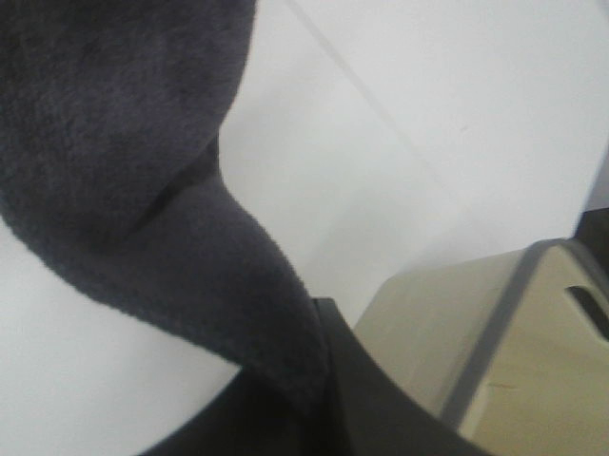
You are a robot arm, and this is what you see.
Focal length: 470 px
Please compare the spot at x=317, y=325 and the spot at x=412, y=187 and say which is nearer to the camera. the spot at x=317, y=325
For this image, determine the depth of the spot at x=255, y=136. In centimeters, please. 52.6cm
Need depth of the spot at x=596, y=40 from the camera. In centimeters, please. 94.8cm
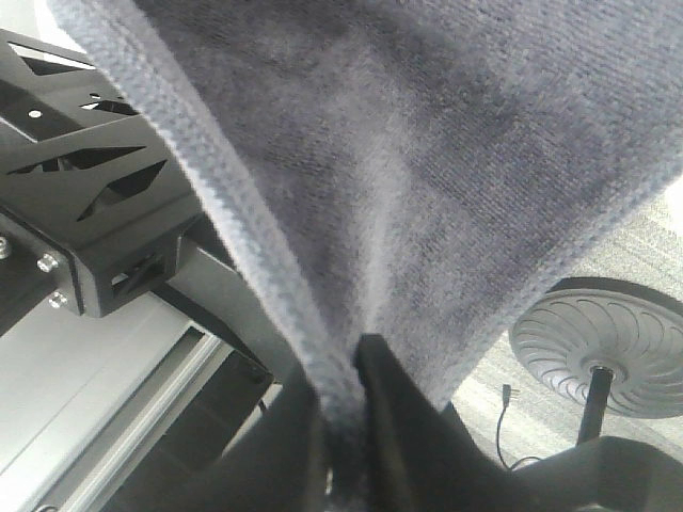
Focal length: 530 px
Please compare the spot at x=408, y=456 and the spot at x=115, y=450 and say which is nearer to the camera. the spot at x=408, y=456
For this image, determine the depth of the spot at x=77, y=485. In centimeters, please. 31.4cm
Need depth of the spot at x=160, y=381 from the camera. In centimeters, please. 34.8cm
